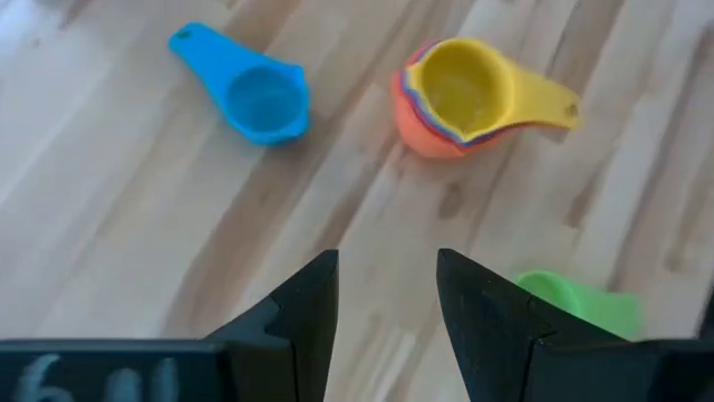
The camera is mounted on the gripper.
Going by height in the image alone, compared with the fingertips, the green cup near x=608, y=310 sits lower.
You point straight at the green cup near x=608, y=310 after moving 7.2 inches right and 4.6 inches down.
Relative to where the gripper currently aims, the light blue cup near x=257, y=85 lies 3.5 inches left and 1.8 inches up.
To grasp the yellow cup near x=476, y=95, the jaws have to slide right.
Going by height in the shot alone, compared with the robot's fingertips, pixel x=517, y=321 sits lower.
